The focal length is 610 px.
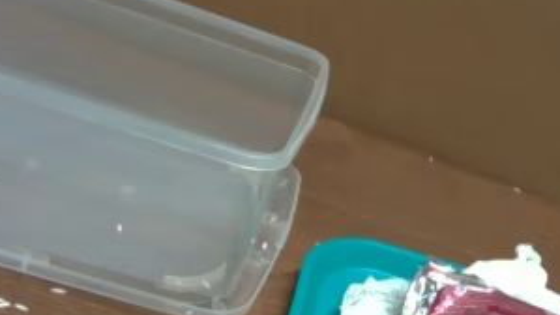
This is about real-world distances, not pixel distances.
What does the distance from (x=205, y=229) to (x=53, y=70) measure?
21.3cm

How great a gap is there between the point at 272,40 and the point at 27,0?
0.536 feet

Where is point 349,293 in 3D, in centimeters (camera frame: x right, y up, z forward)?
(4.1, -8.1, 35.9)

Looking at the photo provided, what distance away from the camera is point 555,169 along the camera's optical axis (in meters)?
0.576

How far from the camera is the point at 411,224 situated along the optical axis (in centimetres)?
47.9

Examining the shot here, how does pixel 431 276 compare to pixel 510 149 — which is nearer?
pixel 431 276

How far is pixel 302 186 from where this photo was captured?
1.606 feet

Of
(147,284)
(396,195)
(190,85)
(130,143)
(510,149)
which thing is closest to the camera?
(130,143)

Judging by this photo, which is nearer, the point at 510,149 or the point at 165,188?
the point at 165,188

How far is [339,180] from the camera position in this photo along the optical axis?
1.686ft

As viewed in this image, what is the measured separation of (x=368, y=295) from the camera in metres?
0.353

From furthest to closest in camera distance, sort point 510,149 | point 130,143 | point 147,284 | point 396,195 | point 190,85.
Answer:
point 510,149 > point 396,195 > point 190,85 > point 147,284 > point 130,143

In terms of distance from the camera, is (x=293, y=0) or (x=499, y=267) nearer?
(x=499, y=267)

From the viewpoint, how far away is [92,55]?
467 millimetres

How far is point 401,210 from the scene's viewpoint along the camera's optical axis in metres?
0.495

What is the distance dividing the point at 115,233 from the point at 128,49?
6.29 inches

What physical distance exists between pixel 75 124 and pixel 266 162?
0.282 ft

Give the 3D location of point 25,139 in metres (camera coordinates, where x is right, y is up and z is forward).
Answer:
(-0.116, 0.007, 0.317)

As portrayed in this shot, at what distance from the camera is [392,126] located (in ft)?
2.002

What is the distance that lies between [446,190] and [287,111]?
19.2cm

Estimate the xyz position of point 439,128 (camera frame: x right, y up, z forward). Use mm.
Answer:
(158, 30, 596)

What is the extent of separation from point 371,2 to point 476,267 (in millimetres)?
304

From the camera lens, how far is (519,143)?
577 mm
